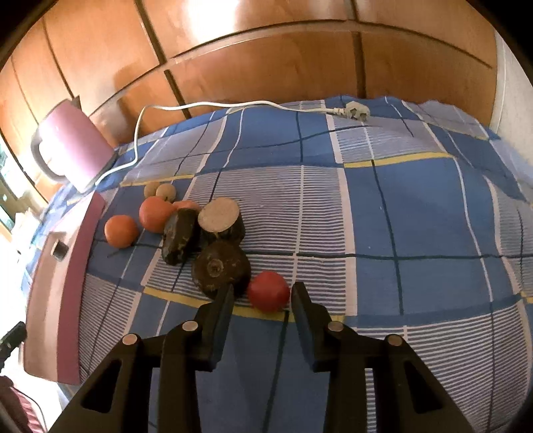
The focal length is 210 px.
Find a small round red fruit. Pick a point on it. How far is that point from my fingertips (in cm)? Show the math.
Where the fingertips would meet: pixel (264, 287), depth: about 12.9 cm
Small round red fruit: pixel (268, 290), depth: about 11.1 cm
Ahead = object depth - fingertip depth = 11.1 - 12.9 = -1.8 cm
Right of the fingertips: about 0.2 cm
Down from the fingertips: about -0.4 cm
Total distance = sqrt(ahead^2 + right^2 + down^2) = sqrt((-1.8)^2 + 0.2^2 + (-0.4)^2) = 1.9 cm
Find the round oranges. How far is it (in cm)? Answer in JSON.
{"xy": [121, 230], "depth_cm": 17.3}
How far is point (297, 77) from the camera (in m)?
0.30
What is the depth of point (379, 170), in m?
0.17
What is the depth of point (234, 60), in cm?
28.3
